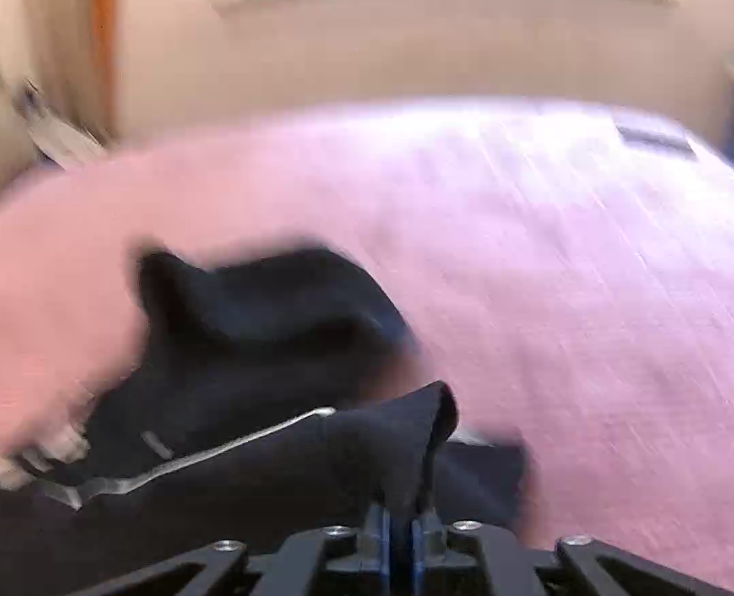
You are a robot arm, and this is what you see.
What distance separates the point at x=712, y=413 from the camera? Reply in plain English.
I'd estimate 31.2 cm.
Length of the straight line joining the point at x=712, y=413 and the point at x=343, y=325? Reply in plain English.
Estimated: 29.8 cm.
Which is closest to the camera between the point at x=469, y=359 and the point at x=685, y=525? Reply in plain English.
Should be the point at x=685, y=525.
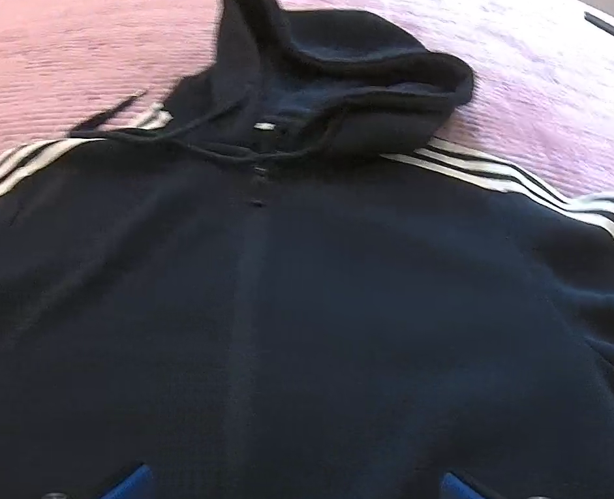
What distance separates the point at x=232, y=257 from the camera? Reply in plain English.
I'd estimate 30.2 cm.
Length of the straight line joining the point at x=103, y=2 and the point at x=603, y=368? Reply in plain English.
Estimated: 78.2 cm.
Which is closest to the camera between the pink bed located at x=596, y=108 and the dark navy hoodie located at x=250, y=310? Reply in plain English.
Should be the dark navy hoodie.
